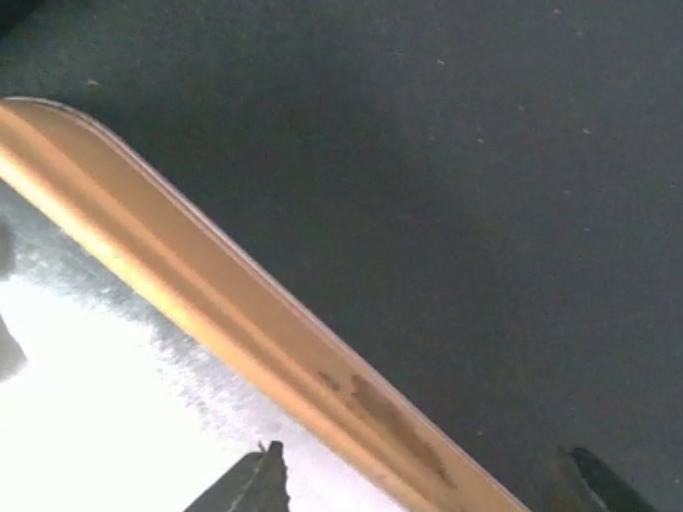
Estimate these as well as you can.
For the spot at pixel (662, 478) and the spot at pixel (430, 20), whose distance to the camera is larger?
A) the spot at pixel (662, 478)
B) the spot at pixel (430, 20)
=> A
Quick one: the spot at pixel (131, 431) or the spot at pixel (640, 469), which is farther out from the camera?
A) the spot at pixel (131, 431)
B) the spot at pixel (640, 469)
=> B
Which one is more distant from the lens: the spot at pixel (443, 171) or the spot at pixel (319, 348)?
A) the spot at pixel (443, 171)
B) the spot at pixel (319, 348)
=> A
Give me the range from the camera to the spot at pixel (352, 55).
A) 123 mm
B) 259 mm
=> A
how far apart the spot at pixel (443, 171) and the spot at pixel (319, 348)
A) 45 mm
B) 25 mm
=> A
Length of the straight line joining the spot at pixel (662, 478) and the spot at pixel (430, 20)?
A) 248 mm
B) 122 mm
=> B
